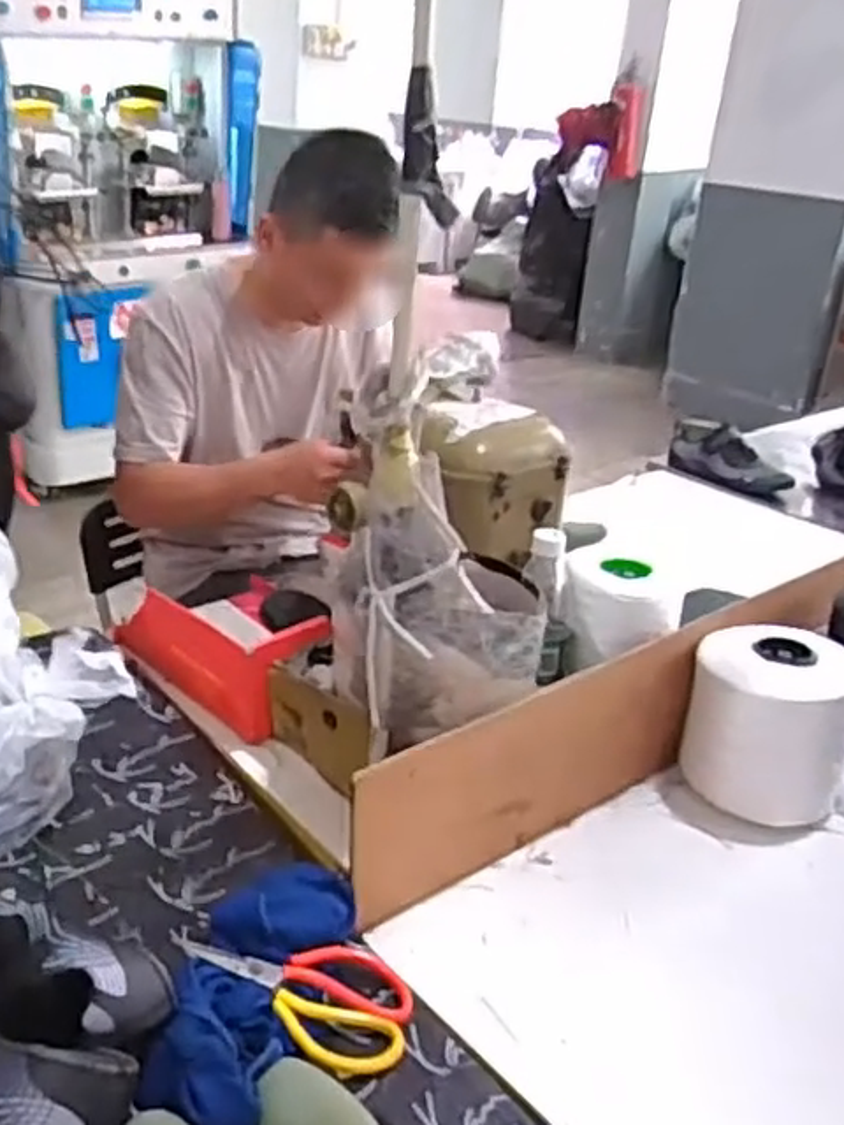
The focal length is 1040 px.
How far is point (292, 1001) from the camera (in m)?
0.78
